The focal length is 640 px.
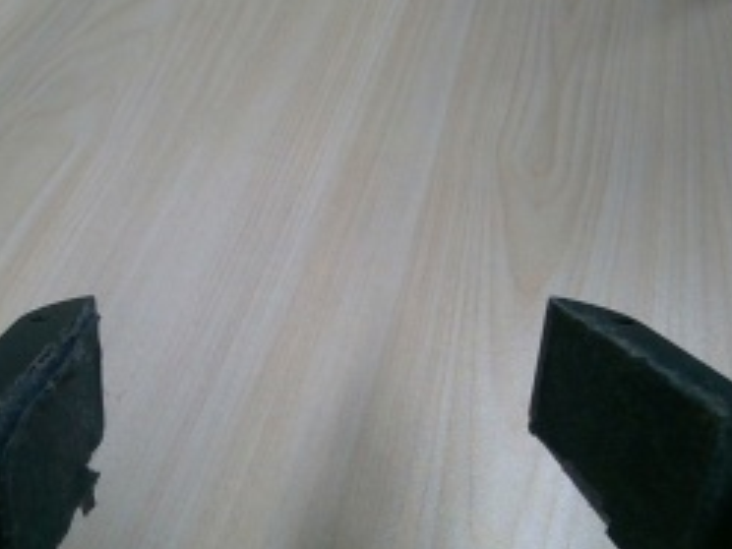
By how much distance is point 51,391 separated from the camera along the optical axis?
7.5 cm

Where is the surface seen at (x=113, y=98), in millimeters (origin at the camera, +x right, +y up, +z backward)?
(-97, 68, -236)

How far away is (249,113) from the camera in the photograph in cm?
23.9

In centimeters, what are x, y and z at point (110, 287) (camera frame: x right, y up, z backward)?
(-7.8, -0.4, -18.7)

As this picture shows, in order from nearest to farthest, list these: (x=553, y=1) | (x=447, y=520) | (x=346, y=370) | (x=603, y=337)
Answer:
(x=603, y=337) → (x=447, y=520) → (x=346, y=370) → (x=553, y=1)

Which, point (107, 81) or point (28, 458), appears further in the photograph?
point (107, 81)

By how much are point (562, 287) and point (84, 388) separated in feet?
0.512

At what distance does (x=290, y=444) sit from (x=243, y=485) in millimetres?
16

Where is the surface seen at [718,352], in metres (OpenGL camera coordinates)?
(0.099, -0.023, -0.200)

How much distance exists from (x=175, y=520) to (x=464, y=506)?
0.236ft

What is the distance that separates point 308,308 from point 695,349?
0.112m

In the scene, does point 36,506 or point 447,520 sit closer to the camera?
point 36,506

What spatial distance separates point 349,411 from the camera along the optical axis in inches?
6.85

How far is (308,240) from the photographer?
0.207m

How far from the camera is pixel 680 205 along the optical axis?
0.768ft

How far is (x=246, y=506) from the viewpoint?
0.155 meters

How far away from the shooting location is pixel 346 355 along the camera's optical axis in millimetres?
184

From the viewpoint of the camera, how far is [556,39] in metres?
0.284

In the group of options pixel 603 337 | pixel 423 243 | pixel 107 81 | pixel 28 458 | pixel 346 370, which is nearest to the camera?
pixel 28 458

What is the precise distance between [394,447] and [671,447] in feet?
0.317

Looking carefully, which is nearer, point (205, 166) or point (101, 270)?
point (101, 270)

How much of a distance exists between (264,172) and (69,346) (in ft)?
0.484

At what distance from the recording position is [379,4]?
0.944 ft
